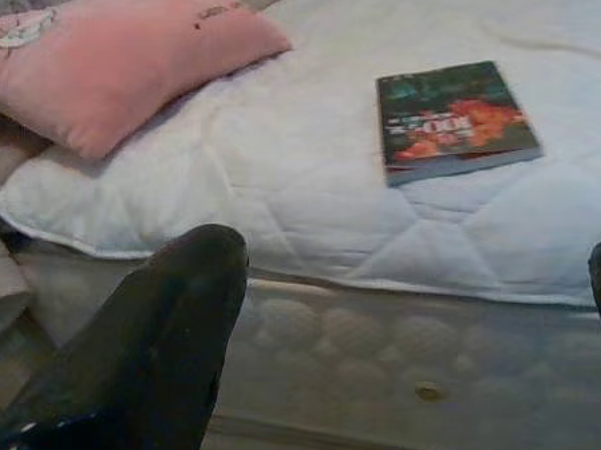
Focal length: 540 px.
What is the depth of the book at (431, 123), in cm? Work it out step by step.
Real size ≈ 14.2 cm
Opposite edges: (380, 134), (519, 107)
Apparent size = √((519 − 380)² + (134 − 107)²) = 142 px
Depth = focal length × real size / apparent size = 540 × 14.2 / 142 = 54.0 cm
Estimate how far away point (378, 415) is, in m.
0.582
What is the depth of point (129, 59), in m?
0.651
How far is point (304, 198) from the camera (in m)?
0.523
